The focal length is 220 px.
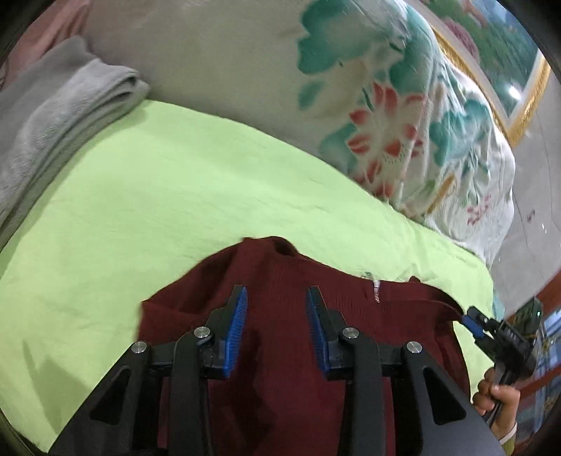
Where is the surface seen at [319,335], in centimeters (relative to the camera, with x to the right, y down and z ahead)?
(1.8, 4.0, 8.0)

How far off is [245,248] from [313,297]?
10.1 cm

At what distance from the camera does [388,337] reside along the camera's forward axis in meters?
0.20

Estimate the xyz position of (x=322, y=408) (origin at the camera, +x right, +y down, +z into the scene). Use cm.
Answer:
(3.8, 14.0, 13.2)

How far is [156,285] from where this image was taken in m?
0.16

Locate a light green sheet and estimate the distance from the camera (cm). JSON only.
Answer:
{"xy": [147, 210], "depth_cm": 18.3}

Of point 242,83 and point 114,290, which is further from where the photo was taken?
point 242,83

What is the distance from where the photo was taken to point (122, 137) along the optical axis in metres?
0.20

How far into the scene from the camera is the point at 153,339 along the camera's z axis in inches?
4.86

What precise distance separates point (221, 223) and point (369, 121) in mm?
281

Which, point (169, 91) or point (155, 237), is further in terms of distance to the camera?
point (169, 91)

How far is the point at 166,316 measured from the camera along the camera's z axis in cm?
13.6

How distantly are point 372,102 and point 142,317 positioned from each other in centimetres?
39.1

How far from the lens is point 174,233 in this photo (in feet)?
0.61

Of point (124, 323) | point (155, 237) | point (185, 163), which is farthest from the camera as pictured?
point (185, 163)

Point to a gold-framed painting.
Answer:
(505, 60)

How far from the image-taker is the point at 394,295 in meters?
0.24

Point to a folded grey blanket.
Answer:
[53, 119]

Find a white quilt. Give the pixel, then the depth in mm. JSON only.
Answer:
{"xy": [403, 116], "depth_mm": 273}

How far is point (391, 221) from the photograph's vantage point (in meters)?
0.38

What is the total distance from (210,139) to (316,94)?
0.17 meters
